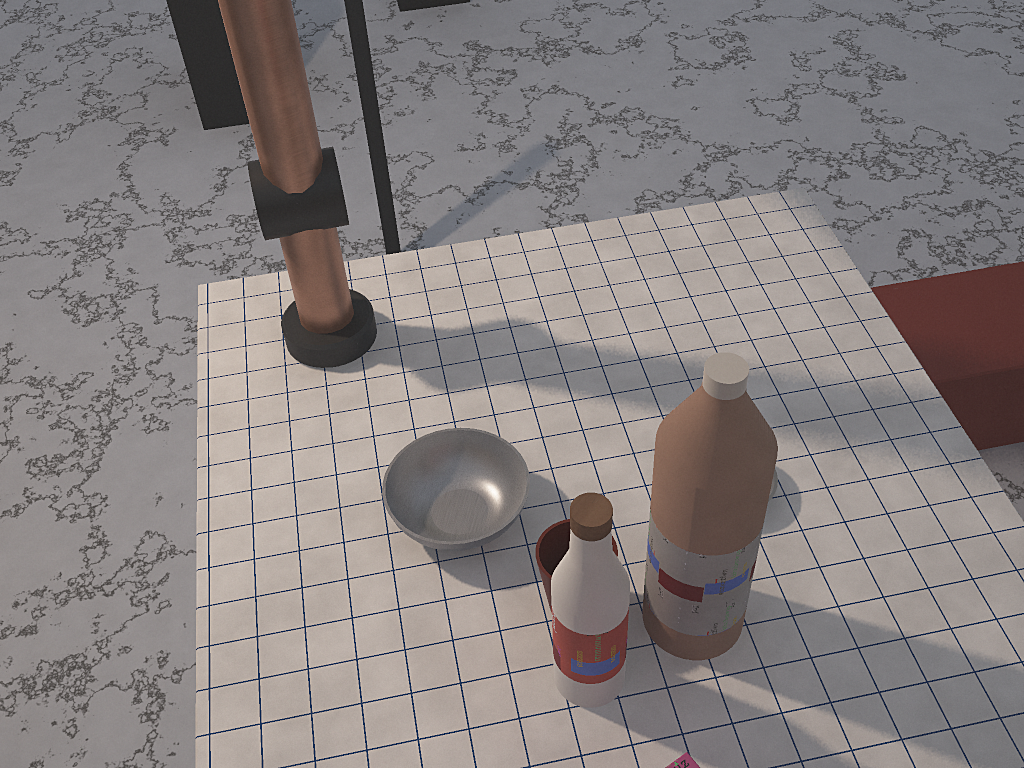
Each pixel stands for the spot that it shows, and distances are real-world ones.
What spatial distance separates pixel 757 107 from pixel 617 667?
2537 mm

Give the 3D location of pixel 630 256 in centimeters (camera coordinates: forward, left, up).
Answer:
(130.1, -14.2, 15.3)

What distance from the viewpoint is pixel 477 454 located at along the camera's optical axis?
1.066 m

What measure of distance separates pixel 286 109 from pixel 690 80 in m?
2.457

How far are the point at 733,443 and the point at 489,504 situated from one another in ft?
1.162

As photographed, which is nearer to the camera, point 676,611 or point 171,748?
point 676,611

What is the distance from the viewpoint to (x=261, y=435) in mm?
1128

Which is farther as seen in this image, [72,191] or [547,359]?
[72,191]

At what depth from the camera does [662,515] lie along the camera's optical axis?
816 mm

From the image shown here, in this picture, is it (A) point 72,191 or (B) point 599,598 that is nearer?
(B) point 599,598

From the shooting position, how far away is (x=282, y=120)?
3.218ft

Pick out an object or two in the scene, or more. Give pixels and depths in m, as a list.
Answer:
- bottle (590, 608): 0.797 m

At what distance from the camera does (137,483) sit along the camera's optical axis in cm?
224.4

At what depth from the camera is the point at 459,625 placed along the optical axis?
3.152 ft

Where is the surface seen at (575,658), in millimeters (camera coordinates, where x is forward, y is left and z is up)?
(848, -50, -215)

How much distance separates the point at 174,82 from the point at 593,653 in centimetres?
297.5

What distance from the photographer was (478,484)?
3.490 feet

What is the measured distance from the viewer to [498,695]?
2.994ft
